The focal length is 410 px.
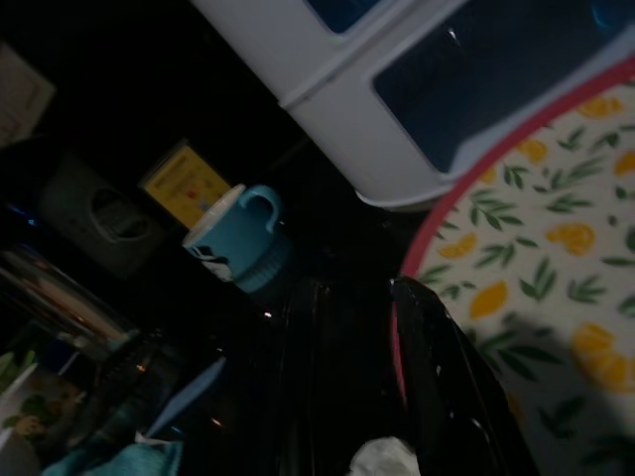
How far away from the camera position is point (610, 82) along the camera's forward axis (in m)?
0.188

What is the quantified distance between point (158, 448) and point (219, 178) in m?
0.283

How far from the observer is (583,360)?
0.121m

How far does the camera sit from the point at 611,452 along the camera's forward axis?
0.105 m

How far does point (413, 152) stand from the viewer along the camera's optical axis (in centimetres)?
24.7

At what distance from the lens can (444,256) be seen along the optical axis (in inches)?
7.64

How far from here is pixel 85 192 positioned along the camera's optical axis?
1.475ft

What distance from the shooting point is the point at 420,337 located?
0.079 meters

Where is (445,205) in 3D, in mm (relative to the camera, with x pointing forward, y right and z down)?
(212, 66, -18)

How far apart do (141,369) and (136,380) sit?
0.011 m

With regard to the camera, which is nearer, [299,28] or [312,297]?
[312,297]

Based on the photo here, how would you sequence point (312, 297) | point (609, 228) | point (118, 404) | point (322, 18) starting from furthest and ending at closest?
point (118, 404), point (322, 18), point (609, 228), point (312, 297)

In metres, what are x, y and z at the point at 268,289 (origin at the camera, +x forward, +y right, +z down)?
(0.394, -0.051, 0.048)

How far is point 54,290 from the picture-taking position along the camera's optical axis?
421mm

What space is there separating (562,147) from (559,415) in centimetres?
12.9

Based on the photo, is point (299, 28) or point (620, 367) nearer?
point (620, 367)

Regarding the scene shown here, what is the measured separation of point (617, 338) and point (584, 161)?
9.0 cm

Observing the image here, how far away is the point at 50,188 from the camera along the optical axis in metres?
0.422

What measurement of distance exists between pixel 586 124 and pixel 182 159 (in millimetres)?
393

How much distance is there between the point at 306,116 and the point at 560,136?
149 millimetres

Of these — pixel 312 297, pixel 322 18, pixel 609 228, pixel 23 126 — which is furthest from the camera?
pixel 23 126

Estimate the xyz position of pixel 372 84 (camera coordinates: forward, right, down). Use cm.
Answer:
(22.9, 3.0, -8.9)
